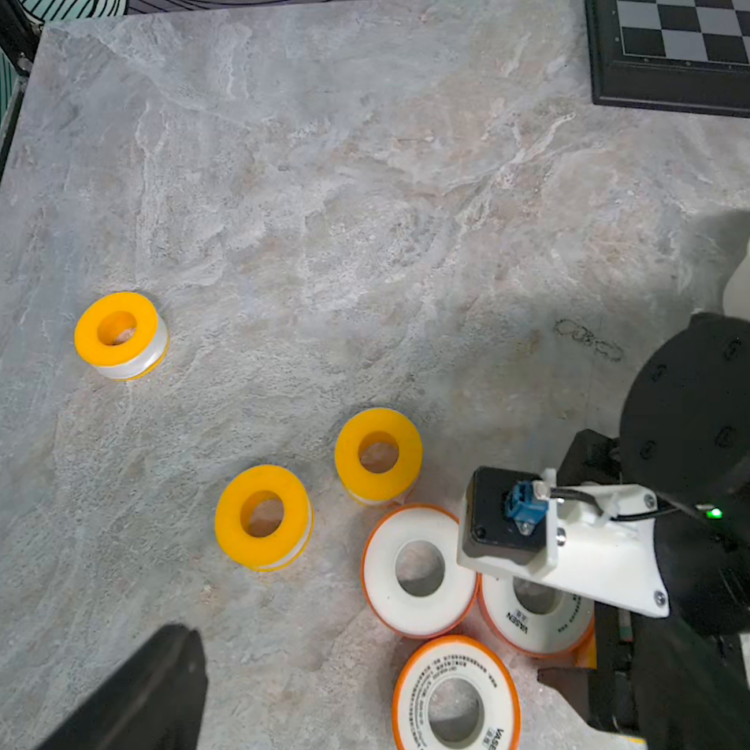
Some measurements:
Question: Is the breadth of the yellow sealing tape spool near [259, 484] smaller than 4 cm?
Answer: Nope.

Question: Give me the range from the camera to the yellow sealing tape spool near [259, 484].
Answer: 34.6 cm.

